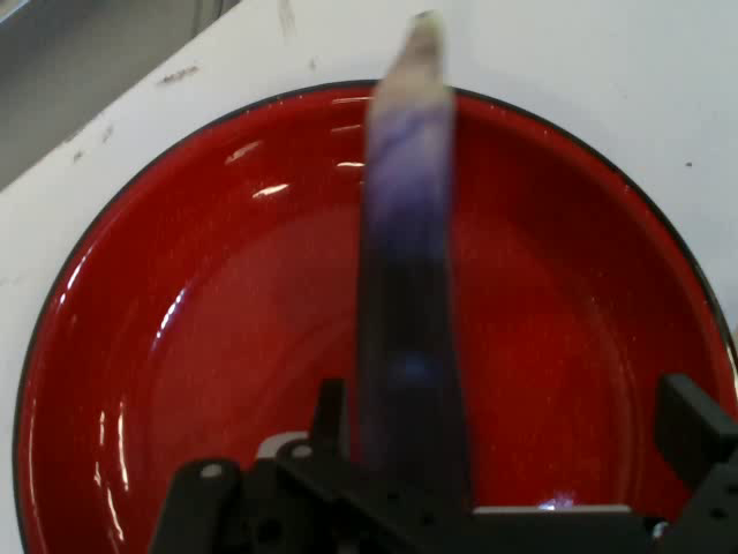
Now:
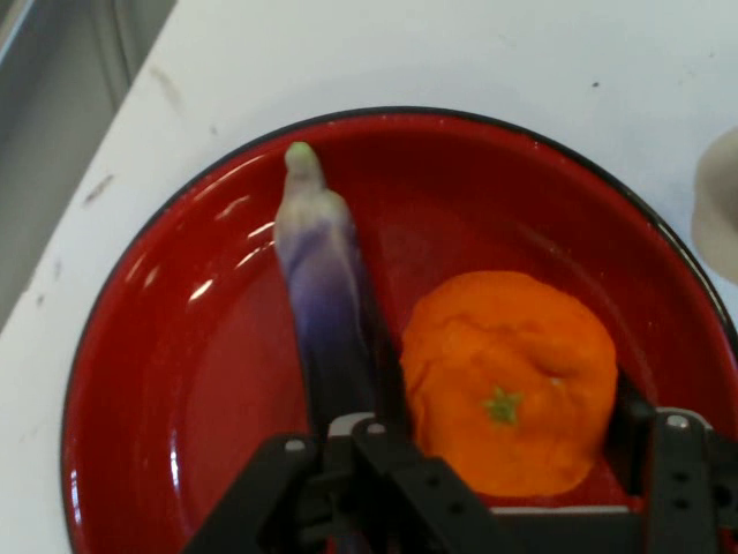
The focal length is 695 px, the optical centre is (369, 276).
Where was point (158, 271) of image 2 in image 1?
[215, 167]
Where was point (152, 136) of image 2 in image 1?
[252, 47]
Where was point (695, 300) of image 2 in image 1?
[725, 388]
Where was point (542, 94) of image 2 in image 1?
[637, 152]
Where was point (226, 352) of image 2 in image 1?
[243, 273]
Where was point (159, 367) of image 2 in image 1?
[174, 261]
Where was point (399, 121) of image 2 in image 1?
[506, 116]
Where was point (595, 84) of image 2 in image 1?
[688, 164]
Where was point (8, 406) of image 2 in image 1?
[3, 244]
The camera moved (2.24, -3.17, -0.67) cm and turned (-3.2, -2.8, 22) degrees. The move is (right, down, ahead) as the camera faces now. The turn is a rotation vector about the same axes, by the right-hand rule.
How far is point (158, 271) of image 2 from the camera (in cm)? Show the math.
Match in image 1: (215, 167)
Lens distortion: small
With the camera's turn undone = (215, 167) rotated by (3.2, 2.8, -22) degrees = (212, 189)
Shift in y = 189 − 271 = -82 px
Pixels from centre = 189 − 276 = -87 px
Depth = (focal length × move down − pixels from centre × move ahead) ÷ shift = (695 × (-3.17) − (-87) × (-0.67)) ÷ (-82) = (-2203.15 − 58.29) ÷ (-82) = -2261.44 ÷ (-82) = 27.6 cm
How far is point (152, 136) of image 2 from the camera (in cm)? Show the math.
Match in image 1: (252, 47)
Lens distortion: small
With the camera's turn undone = (252, 47) rotated by (3.2, 2.8, -22) degrees = (199, 62)
Shift in y = 62 − 136 = -74 px
Pixels from centre = 62 − 276 = -214 px
Depth = (focal length × move down − pixels from centre × move ahead) ÷ shift = (695 × (-3.17) − (-214) × (-0.67)) ÷ (-74) = (-2203.15 − 143.38) ÷ (-74) = -2346.53 ÷ (-74) = 31.7 cm
